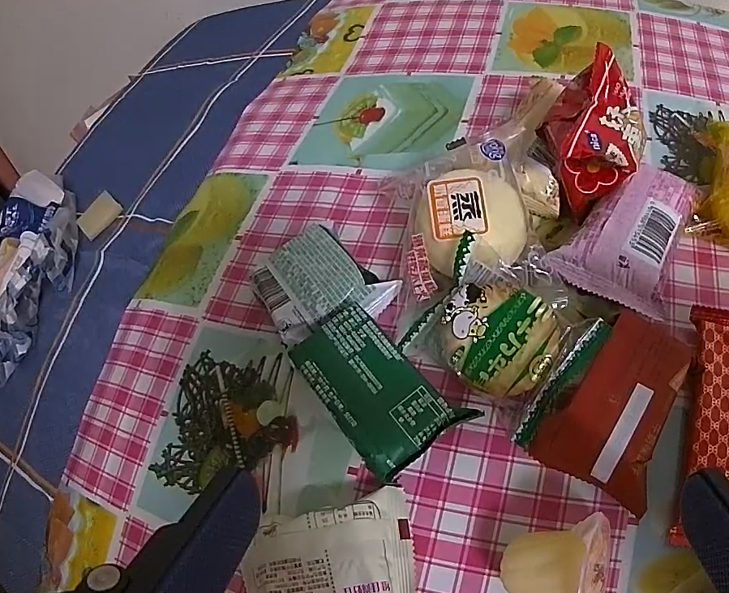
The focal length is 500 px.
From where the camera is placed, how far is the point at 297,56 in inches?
17.94

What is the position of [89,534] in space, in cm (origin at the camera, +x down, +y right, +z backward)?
(13.2, -17.1, -23.8)

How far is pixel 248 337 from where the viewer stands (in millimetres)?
283

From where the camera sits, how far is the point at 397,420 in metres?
0.205

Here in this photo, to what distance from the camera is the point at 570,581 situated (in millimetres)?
144

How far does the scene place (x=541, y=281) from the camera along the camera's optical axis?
248mm

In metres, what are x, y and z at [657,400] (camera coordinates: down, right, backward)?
(0.043, 0.120, -0.178)

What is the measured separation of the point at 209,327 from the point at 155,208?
0.147 meters

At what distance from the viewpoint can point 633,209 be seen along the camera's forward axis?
0.715 feet

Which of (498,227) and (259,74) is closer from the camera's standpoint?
(498,227)

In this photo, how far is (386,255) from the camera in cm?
28.8

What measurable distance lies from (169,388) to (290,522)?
11.9 centimetres

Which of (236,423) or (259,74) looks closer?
(236,423)

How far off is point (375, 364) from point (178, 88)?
0.443 meters

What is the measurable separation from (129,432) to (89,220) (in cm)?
21.1

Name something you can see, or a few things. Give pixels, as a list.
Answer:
- snacks (517,257)

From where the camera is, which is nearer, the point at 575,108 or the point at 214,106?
the point at 575,108

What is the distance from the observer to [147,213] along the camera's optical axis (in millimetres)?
379
